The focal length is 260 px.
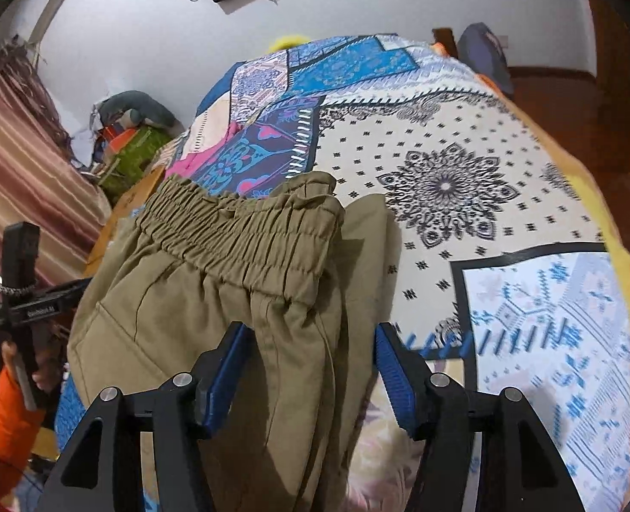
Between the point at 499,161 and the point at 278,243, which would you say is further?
the point at 499,161

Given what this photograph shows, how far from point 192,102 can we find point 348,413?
1.841 metres

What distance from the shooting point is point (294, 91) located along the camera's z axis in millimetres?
382

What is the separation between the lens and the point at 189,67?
1.156 m

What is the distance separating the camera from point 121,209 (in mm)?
776

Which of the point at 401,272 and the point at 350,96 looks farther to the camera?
the point at 350,96

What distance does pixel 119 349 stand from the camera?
0.111 metres

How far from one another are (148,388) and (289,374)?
0.243 feet

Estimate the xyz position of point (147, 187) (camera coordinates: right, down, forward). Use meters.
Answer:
(-0.572, -0.242, 0.752)

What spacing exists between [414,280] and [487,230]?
61mm

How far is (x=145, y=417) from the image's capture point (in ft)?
0.183

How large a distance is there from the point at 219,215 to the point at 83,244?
5.911 ft

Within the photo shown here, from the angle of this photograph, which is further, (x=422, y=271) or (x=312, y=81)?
(x=312, y=81)

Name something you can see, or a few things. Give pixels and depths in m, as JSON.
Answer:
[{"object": "elastic waistband", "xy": [240, 237], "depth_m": 0.140}]

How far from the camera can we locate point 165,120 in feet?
4.525

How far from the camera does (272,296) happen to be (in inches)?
4.46

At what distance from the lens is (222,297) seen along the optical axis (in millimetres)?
124

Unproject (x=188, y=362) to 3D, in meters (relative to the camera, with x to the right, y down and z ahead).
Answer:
(-0.059, 0.049, 0.106)
